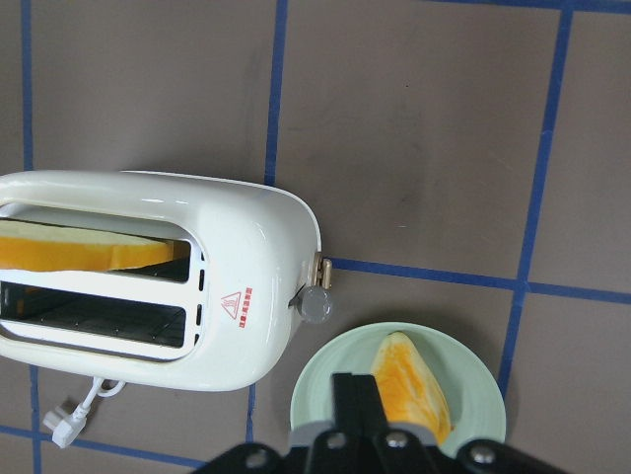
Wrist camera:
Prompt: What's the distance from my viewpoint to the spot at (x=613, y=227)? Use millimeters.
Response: 397

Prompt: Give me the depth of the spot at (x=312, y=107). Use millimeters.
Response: 410

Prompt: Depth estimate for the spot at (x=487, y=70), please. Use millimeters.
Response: 388

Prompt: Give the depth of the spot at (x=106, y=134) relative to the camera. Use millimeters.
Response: 438

